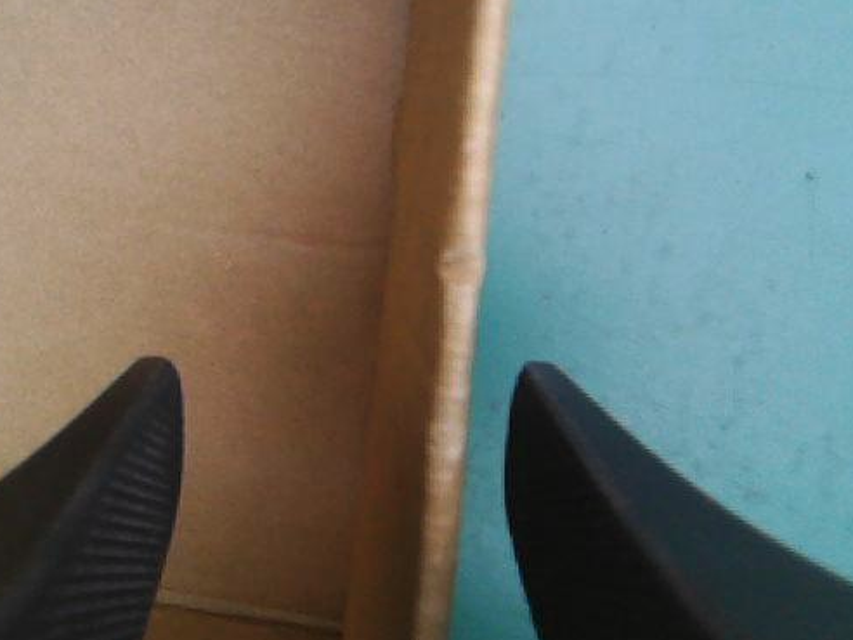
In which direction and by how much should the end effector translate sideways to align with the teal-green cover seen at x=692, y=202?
right by 8 cm
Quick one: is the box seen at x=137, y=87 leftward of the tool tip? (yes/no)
yes
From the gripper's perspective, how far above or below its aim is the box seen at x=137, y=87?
up by 3 cm
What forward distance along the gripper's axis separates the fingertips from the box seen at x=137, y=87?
~8 cm
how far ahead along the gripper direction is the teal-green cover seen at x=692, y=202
~7 cm
